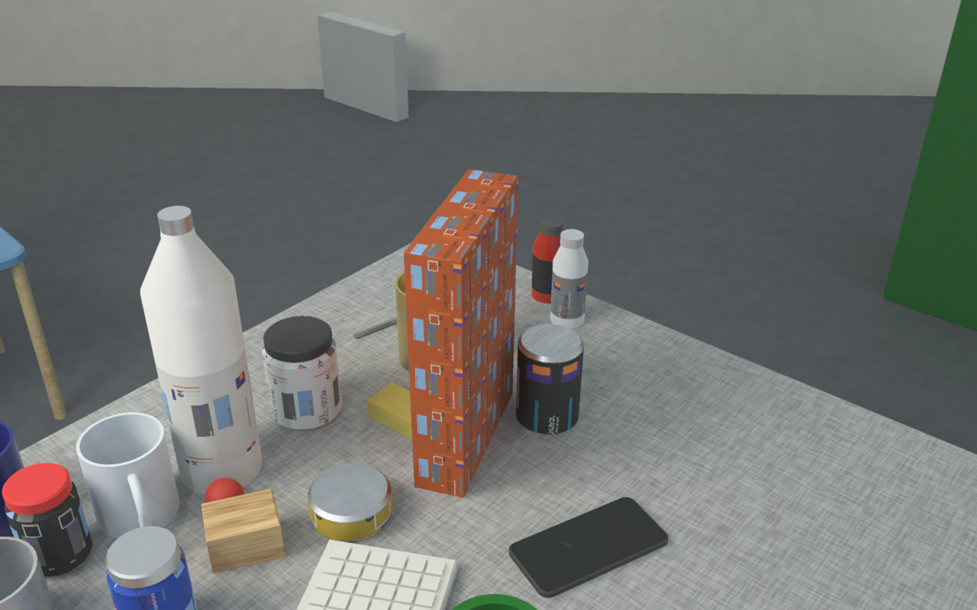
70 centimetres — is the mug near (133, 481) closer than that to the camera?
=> no
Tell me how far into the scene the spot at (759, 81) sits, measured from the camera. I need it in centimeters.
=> 427.5 centimetres
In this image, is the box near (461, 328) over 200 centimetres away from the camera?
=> no
